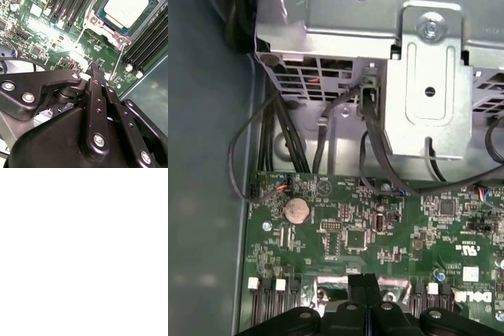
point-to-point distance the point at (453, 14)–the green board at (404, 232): 15.6 centimetres.
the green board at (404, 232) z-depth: 22.5 centimetres.
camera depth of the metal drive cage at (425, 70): 15.0 centimetres.
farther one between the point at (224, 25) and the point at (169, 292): The point at (224, 25).
